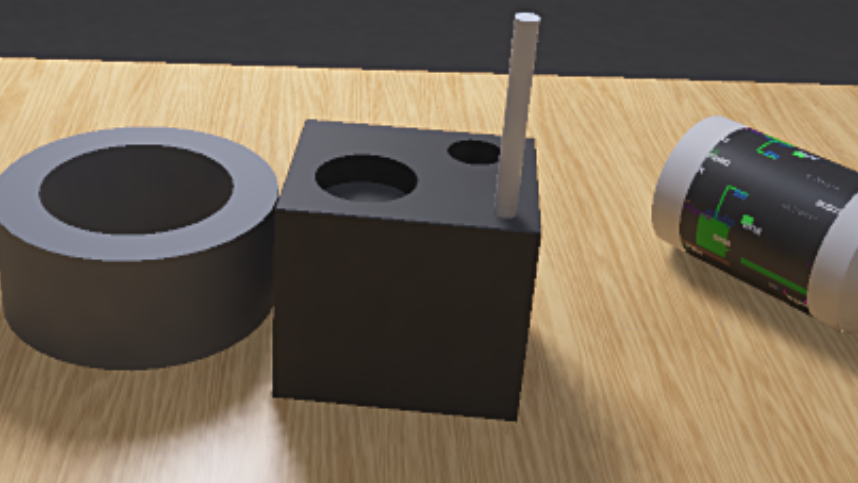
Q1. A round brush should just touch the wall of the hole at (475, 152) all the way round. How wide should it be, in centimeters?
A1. 2

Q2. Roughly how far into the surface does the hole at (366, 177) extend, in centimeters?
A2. 1

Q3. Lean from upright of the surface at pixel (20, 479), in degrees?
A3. 90

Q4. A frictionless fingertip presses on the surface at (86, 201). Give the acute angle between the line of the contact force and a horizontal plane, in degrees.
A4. 0

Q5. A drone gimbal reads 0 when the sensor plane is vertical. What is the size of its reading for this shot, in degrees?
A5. 30

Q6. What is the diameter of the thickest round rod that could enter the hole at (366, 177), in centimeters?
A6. 4

